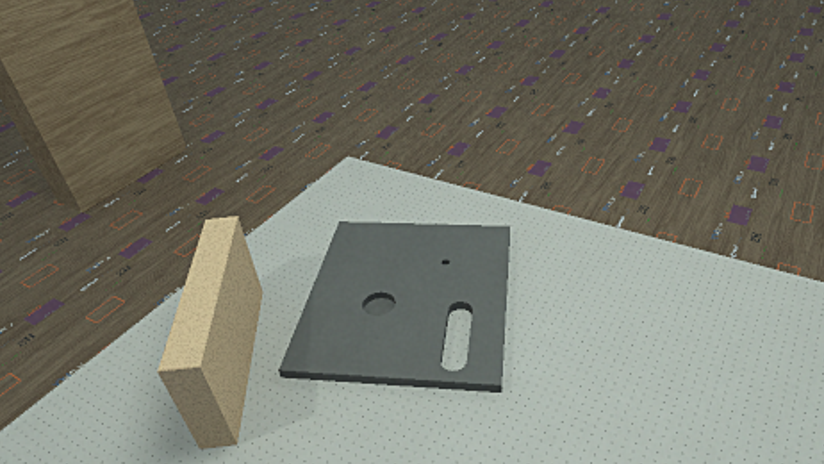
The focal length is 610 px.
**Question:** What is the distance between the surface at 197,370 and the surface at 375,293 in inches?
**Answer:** 8.3

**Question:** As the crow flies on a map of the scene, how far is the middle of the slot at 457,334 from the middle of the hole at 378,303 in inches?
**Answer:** 3.4

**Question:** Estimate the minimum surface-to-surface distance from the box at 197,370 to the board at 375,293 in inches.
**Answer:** 1.1

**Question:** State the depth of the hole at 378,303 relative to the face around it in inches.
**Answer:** 0.3

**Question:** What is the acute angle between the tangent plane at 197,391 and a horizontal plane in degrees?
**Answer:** 90

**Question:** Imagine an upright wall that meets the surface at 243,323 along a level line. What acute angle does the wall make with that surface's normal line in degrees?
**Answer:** 90

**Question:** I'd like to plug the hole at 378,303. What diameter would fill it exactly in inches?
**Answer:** 1.3

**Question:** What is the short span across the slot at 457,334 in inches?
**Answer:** 0.9

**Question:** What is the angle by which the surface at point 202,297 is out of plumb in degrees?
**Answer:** 90

